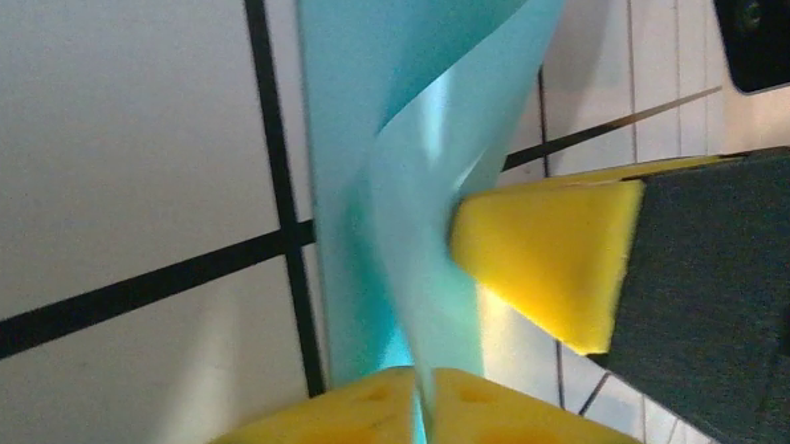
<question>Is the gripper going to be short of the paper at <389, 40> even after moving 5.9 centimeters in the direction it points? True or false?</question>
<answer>False.</answer>
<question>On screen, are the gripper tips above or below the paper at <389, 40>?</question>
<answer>Below.</answer>
